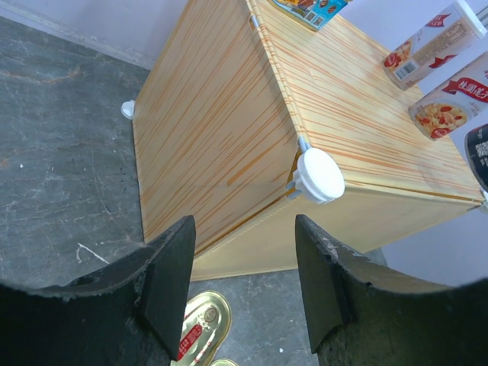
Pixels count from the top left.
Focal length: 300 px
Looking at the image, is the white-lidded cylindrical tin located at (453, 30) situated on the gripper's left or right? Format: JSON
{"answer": "right"}
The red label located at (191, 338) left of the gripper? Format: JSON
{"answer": true}
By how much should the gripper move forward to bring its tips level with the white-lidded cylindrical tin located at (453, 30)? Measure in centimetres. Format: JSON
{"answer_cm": 33.8}
